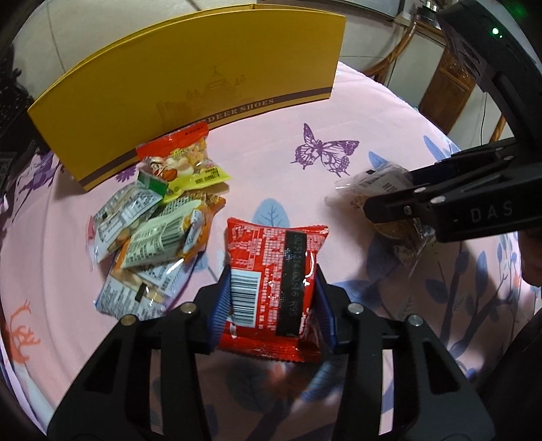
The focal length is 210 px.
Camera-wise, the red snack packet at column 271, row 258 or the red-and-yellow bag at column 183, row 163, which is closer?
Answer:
red snack packet
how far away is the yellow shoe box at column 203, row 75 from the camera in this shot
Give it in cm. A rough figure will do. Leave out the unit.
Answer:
14
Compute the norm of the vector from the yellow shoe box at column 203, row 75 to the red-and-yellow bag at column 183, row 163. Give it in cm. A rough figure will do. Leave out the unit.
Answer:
8
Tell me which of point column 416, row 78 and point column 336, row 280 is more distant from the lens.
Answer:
point column 416, row 78
